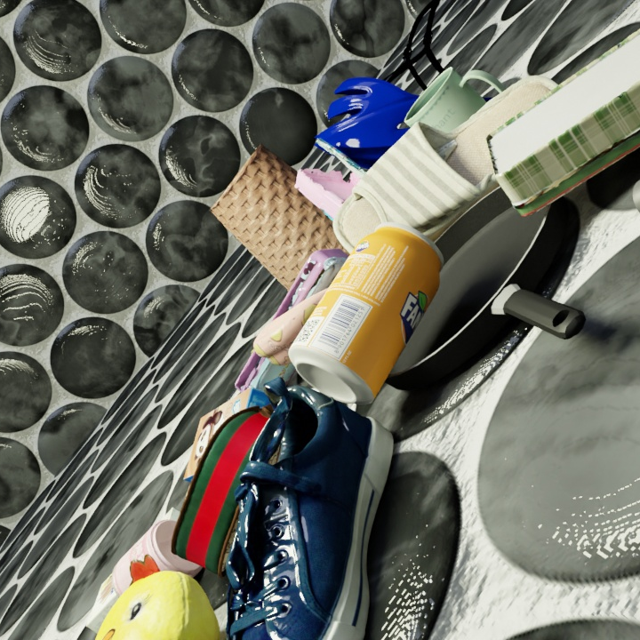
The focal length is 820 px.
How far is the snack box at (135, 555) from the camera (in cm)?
98.0
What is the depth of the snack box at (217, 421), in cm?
98.6
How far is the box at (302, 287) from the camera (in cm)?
97.9
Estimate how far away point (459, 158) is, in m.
0.80
